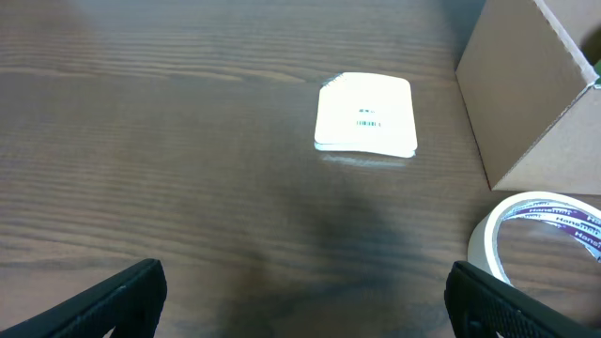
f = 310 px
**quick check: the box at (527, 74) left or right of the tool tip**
right

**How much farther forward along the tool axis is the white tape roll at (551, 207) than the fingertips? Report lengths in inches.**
3.6 inches

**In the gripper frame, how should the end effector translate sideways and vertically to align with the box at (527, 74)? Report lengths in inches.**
5.3 inches to the right, 1.7 inches up

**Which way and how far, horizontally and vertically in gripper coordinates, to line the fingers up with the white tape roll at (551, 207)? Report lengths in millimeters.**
159 millimeters to the right, 34 millimeters down

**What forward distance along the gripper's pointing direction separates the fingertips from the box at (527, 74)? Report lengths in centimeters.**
11.7 centimeters

